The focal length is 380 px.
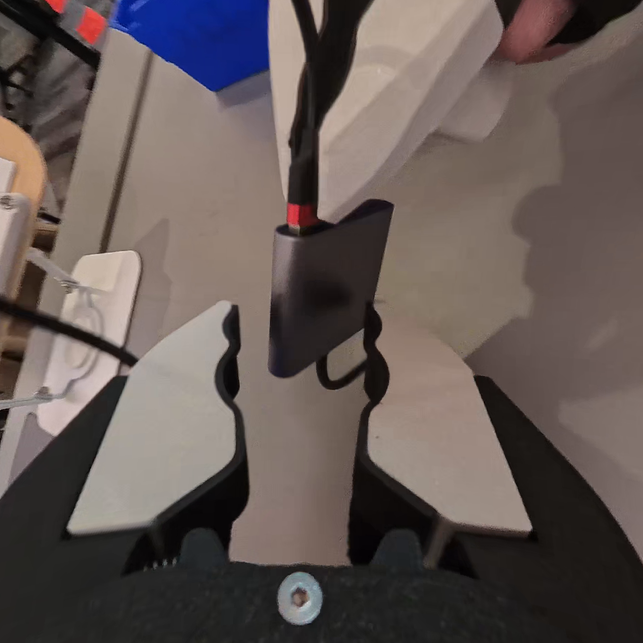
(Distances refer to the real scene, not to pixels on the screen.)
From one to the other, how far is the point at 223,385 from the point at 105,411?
2.5 cm

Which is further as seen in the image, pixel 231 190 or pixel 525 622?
pixel 231 190

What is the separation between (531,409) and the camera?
7.28 inches

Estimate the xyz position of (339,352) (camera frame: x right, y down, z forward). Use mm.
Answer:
(11, 21, 250)

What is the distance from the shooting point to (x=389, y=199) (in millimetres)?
256

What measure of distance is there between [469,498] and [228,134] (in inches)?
15.47

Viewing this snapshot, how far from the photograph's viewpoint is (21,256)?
31.0 centimetres

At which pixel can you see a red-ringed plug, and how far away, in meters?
[300, 213], 0.106 meters

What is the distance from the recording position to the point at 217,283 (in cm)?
33.5

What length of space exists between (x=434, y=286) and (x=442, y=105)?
0.143 metres

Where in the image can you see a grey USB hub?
[321,286]

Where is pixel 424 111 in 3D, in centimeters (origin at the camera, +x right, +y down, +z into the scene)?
(2.3, -4.7, 8.8)

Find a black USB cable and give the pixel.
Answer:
(301, 2)

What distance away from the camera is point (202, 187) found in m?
0.382

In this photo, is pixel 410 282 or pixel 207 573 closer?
pixel 207 573

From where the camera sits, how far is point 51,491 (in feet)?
0.207

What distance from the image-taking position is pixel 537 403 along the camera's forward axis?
0.603 ft

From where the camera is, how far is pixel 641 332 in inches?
6.68

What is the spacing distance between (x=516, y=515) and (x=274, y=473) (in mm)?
217
